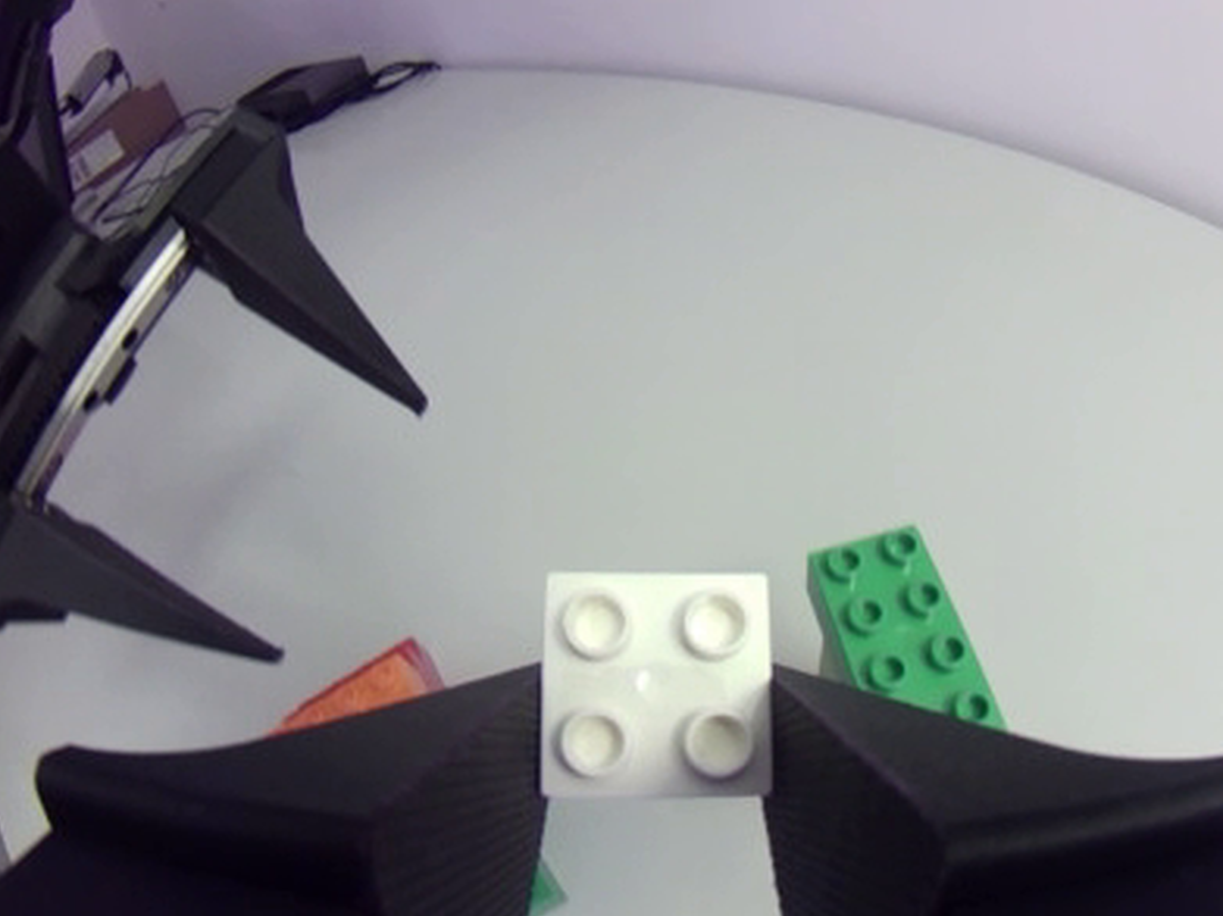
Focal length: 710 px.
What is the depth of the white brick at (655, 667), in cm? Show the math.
Actual size ≈ 3.1 cm
Endpoints: (655, 573), (655, 795)
Apparent size = 795 - 573 = 222 px
Depth = focal length * actual size / apparent size = 710 * 3.1 / 222 = 9.9 cm
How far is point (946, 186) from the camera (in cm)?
47.1
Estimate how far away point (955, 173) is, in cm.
48.2
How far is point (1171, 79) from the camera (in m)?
0.380
